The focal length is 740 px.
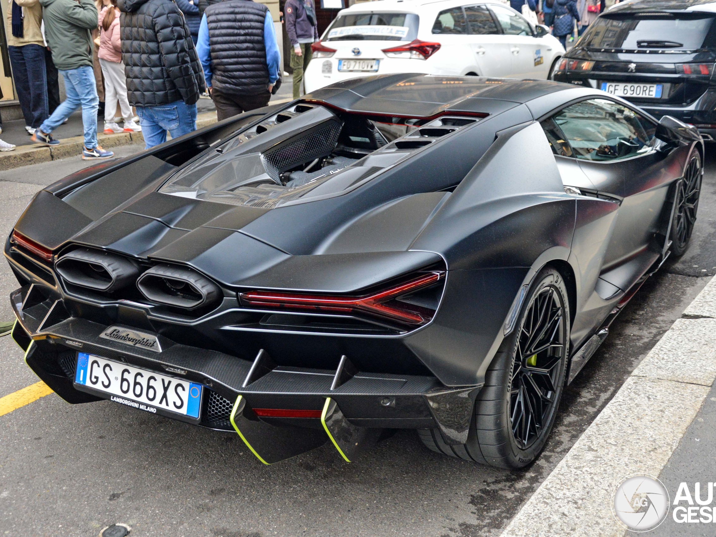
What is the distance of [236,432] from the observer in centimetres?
223

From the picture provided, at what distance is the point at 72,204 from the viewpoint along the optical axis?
2910 millimetres

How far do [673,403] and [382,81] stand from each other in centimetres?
202

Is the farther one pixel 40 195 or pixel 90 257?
pixel 40 195

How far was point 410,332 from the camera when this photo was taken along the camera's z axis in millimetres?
2104

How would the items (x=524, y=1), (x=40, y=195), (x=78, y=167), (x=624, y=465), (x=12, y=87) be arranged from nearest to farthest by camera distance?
(x=624, y=465) < (x=40, y=195) < (x=78, y=167) < (x=12, y=87) < (x=524, y=1)

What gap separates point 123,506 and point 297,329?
0.95 metres

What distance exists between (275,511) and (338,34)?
24.2 feet

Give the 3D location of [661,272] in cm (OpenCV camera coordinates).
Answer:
(190, 3, 461)

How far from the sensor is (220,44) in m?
6.20

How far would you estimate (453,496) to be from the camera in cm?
256

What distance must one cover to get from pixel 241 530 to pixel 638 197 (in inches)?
94.8

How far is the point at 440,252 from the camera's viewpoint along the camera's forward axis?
7.19 ft

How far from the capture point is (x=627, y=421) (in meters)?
2.83

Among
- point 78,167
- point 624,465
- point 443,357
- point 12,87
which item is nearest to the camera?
point 443,357

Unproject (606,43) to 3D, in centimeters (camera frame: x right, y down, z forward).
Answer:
(238, -215, 705)

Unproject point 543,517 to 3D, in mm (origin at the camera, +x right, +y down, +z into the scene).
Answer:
(587, 789, 2327)

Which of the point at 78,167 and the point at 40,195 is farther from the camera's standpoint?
the point at 78,167

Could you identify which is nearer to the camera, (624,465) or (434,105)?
(624,465)

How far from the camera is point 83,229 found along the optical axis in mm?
2665

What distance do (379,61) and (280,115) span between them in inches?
199

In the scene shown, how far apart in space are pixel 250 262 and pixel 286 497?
34.8 inches

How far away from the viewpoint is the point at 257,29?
6175mm
